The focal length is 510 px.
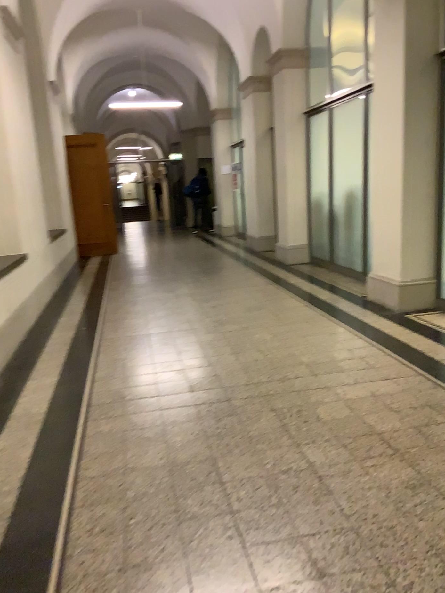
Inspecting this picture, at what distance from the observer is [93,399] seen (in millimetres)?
3061

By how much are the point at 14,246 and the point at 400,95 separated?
373 centimetres

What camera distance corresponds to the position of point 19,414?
2.93 meters

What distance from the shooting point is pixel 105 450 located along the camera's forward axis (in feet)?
8.06

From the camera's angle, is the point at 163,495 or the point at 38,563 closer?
the point at 38,563

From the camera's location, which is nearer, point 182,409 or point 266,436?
point 266,436

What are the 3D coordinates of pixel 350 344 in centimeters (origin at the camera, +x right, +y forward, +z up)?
(95, 378, -36)

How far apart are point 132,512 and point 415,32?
4.23 m

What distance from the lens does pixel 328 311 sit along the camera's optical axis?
472 centimetres

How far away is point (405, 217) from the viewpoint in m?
4.50

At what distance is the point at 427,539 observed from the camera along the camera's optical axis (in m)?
1.74

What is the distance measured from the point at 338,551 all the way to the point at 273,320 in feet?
9.54

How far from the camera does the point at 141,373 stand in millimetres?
3446

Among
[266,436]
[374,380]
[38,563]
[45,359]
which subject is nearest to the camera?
[38,563]

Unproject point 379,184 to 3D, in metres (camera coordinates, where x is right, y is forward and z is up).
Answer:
(1.50, 4.87, 1.08)

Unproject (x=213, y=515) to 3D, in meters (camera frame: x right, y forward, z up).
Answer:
(-0.03, 1.93, -0.83)

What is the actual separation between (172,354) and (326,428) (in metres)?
1.55

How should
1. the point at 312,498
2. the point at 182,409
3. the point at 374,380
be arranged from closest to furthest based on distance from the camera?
1. the point at 312,498
2. the point at 182,409
3. the point at 374,380

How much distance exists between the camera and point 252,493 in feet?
6.74

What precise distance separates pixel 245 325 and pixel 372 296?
140 cm

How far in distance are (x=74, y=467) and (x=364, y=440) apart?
1352 mm

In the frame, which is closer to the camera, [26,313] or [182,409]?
[182,409]

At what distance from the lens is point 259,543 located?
1763mm
